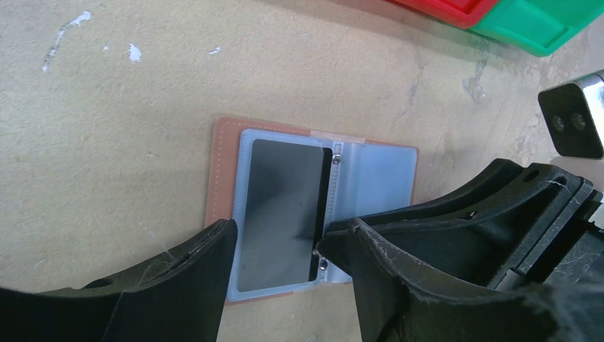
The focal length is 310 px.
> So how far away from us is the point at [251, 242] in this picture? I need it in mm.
177 millimeters
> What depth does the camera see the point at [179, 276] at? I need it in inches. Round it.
3 inches
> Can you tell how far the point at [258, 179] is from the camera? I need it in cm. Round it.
17 centimeters
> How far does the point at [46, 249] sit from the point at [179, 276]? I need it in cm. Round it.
9 centimeters
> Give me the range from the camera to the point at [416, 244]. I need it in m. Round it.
0.16 meters
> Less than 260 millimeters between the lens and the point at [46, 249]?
yep
